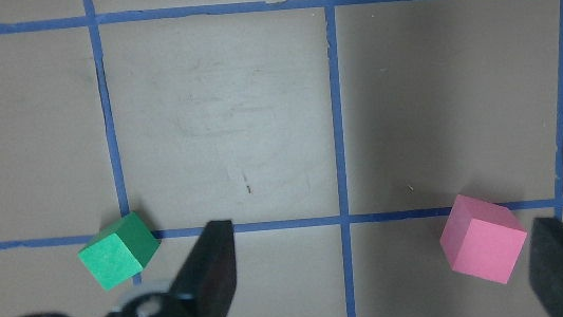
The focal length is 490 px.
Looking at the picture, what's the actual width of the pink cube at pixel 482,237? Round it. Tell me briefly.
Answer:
Around 8 cm across.
